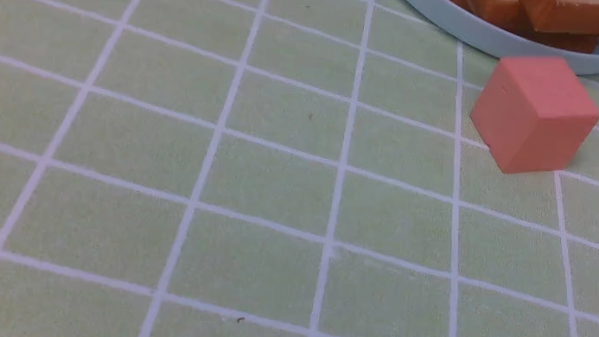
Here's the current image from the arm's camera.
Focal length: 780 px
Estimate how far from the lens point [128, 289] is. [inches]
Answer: 9.4 inches
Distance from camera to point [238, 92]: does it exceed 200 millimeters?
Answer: yes
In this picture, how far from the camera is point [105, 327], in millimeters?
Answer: 228 millimeters
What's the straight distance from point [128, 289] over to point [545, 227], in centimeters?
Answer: 16.5 centimeters
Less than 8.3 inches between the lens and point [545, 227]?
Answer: no
